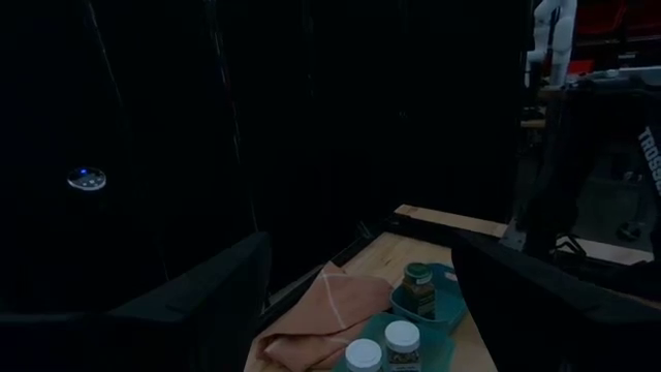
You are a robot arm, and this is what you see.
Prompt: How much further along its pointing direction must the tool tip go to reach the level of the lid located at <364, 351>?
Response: 223 millimeters

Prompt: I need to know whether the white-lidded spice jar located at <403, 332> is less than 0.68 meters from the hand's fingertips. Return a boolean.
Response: true

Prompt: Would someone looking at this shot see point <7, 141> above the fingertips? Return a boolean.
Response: true

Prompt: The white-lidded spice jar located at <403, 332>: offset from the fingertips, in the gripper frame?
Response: 82 millimeters right, 270 millimeters down, 251 millimeters forward

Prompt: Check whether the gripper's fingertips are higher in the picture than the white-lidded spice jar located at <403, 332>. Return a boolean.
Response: true

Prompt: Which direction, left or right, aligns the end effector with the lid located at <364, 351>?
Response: right

